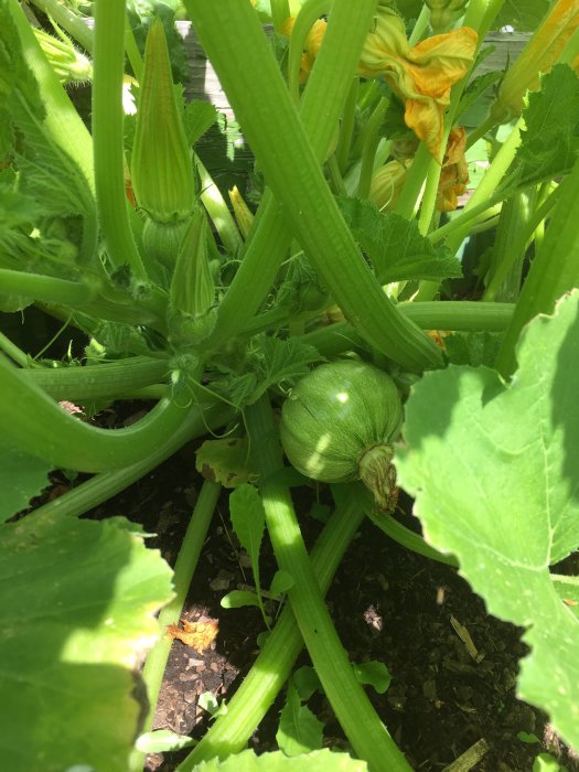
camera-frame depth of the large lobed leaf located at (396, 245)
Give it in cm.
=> 63.7 centimetres
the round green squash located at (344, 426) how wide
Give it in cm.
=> 8.2 centimetres
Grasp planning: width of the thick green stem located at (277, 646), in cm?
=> 2.2 centimetres
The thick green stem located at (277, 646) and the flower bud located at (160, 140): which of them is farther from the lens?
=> the thick green stem
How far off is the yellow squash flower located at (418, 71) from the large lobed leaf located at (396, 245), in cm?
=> 13.2 centimetres
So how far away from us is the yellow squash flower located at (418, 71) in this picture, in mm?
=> 693 millimetres
